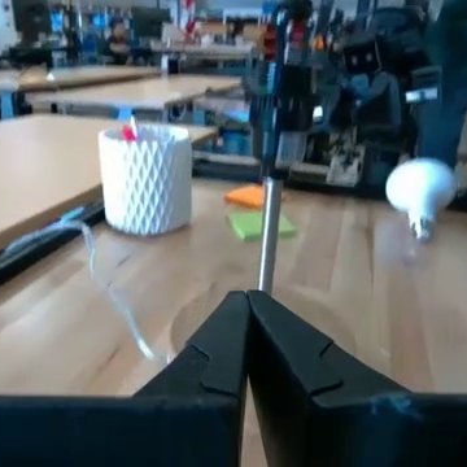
Q1. Answer farther or closer: relative to the camera, which way must the white ribbed cup seen at column 144, row 164 move to reach the metal stem seen at column 274, row 186?
A1. closer

Q2. Would the white ribbed cup seen at column 144, row 164 be too wide for fingers opened to 8.3 inches? True or false?
A2. False

Q3. From the camera's view, to reach the metal stem seen at column 274, row 186, which way must the white ribbed cup seen at column 144, row 164 travel horizontally?
A3. right

